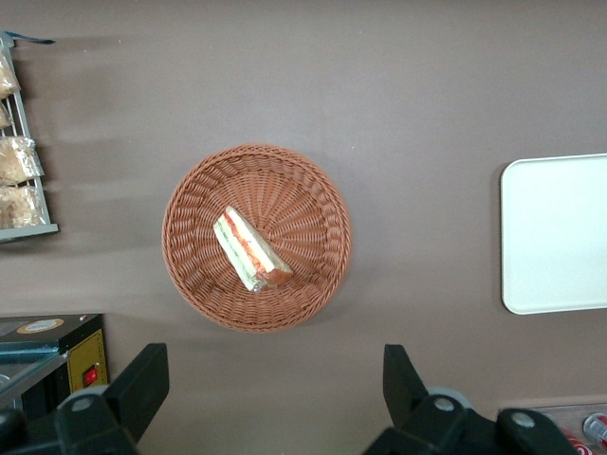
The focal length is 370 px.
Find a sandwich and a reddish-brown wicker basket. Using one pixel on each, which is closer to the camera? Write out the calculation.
Sandwich: at (260, 269), depth ≈ 50.9 cm
Reddish-brown wicker basket: at (281, 191), depth ≈ 60.4 cm
Compare the depths: 50.9 < 60.4
Closer to the camera: sandwich
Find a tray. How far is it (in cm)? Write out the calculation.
Position in the image: (553, 196)
Edge pixels: (554, 157), (554, 311)
Size in the image = 311 - 157 = 154 px
Real size ≈ 26.3 cm
Distance = focal length · real size / size in the image = 370 · 26.3 / 154 = 63.2 cm
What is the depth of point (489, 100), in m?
0.60
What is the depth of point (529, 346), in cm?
64.5
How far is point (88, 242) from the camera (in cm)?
62.1
